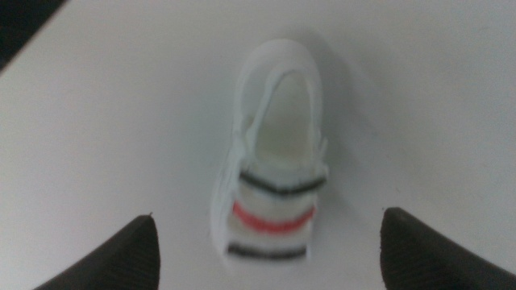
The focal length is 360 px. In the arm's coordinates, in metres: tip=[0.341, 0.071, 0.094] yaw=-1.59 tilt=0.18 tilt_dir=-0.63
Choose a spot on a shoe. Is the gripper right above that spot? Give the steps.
Shoe: pixel (270, 181)
Spot straight below the gripper: (258, 186)
Error right in the picture ≈ 0.005 m
Error up in the picture ≈ 0.001 m
Picture right, in the arm's axes = (cos(yaw), sin(yaw)) = (cos(-1.59), sin(-1.59)) = (-0.019, -1.000)
Picture up, in the arm's axes = (-sin(yaw), cos(yaw)) = (1.000, -0.019)
Move = error right × picture right + error up × picture up = 0.005 × (-0.019, -1.000) + 0.001 × (1.000, -0.019) = (0.001, -0.005) m
New position = tip + move = (0.341, 0.071) + (0.001, -0.005) = (0.342, 0.066) m
Length of the move = √(0.001² + (-0.005)²) = 0.005 m
Lined up (within 0.02 m)? 0.005 < 0.02, so yes
